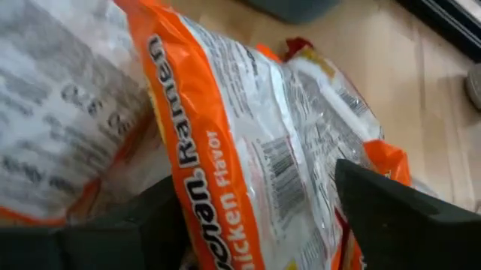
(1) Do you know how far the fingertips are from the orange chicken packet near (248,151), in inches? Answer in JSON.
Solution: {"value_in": 1.5}
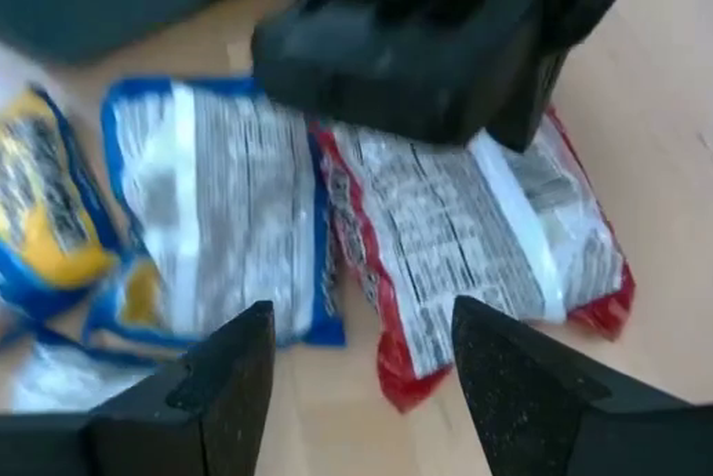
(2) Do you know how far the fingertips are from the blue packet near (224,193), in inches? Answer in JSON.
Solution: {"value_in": 4.2}
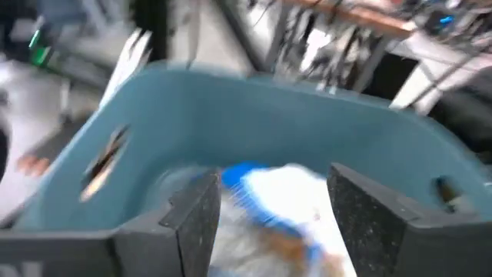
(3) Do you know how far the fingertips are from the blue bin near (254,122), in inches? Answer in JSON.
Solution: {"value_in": 5.4}
